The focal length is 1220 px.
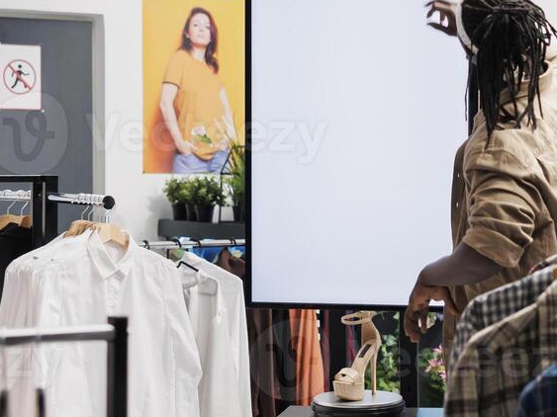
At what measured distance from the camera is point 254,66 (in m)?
3.47

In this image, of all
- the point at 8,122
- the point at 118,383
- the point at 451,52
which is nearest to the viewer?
the point at 118,383

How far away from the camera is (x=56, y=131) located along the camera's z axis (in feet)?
23.9

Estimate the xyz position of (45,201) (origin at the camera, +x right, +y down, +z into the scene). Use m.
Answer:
(-0.73, -0.02, 3.88)

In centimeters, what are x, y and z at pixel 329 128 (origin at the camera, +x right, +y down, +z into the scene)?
(14, -22, 342)

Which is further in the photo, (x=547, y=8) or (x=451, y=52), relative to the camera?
(x=547, y=8)

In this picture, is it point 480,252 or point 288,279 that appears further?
point 288,279

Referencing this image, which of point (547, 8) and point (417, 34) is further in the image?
point (547, 8)

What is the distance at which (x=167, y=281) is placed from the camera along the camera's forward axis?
397 cm

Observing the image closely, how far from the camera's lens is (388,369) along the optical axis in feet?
18.2

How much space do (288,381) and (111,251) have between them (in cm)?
129

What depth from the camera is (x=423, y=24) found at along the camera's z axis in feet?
11.0

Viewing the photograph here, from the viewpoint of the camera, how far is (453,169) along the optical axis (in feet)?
9.71

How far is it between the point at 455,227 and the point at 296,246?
70 centimetres

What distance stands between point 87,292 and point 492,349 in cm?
207

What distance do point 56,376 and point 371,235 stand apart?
3.39 ft

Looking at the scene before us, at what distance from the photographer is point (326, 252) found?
3.42 meters

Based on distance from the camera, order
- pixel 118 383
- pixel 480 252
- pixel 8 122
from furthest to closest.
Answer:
pixel 8 122
pixel 480 252
pixel 118 383

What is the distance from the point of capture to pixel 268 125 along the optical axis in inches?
135

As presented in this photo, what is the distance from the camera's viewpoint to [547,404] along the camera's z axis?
5.99ft

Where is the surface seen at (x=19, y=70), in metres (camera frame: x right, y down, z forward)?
(-1.50, -0.80, 7.16)

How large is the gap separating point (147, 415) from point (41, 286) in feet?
1.78

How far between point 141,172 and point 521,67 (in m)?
4.78
